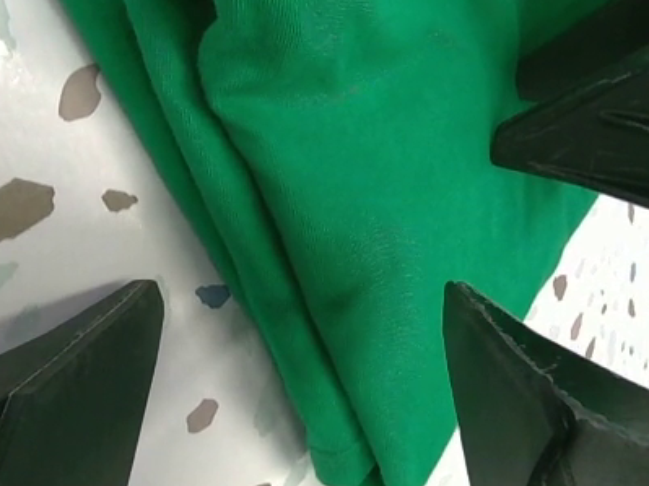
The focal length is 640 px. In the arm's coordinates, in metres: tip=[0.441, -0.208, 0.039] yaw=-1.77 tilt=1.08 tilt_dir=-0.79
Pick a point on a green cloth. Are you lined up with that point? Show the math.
Green cloth: at (308, 13)
Spot straight below the gripper: (259, 287)
Offset right in the picture ≈ -0.006 m (measured in the arm's xy plane; from this camera angle, the point appears right of the landing spot)
Offset up in the picture ≈ 0.063 m
Picture right, in the arm's axes = (cos(yaw), sin(yaw)) = (cos(-1.77), sin(-1.77)) = (-0.198, -0.980)
Picture up, in the arm's axes = (-sin(yaw), cos(yaw)) = (0.980, -0.198)
Move = offset right × picture right + offset up × picture up = -0.006 × (-0.198, -0.980) + 0.063 × (0.980, -0.198) = (0.063, -0.007) m
New position = tip + move = (0.441, -0.208) + (0.063, -0.007) = (0.504, -0.215) m
Distance to move = √(0.063² + (-0.007)²) = 0.063 m
Lined up (within 0.02 m)? 0.063 ≥ 0.02, so no
